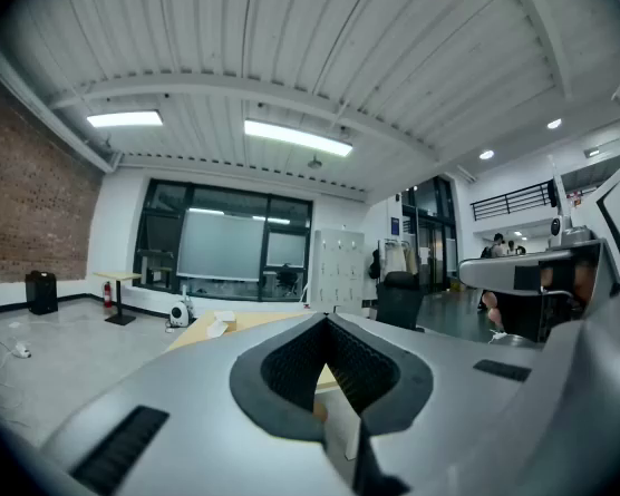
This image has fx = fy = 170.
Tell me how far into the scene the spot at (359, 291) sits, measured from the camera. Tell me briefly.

2.94 m from the camera.

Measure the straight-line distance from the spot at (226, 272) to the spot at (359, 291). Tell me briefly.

Roughly 2.46 m in a straight line.

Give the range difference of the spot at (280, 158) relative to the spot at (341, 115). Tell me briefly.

1.18 m farther.

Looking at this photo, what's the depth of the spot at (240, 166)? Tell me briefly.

2.76 m or so.

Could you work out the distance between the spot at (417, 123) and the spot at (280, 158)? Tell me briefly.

Roughly 2.05 m.

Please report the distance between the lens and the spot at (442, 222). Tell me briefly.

It's about 4.94 m away.

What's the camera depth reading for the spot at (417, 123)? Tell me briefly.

Its depth is about 1.40 m.

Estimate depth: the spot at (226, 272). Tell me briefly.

Maybe 3.01 m.

